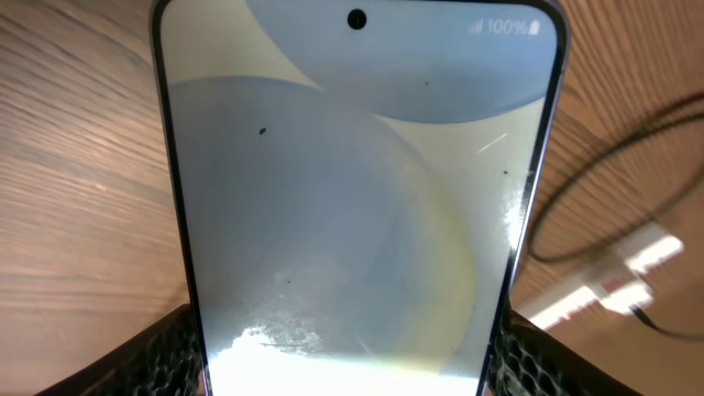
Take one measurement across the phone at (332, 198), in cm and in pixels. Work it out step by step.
True size: about 7.3 cm
Opposite edges: (175, 198), (531, 198)
Apparent size = 531 - 175 = 356 px
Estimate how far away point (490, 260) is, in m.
0.076
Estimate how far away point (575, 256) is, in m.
0.415
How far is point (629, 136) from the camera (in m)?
0.279
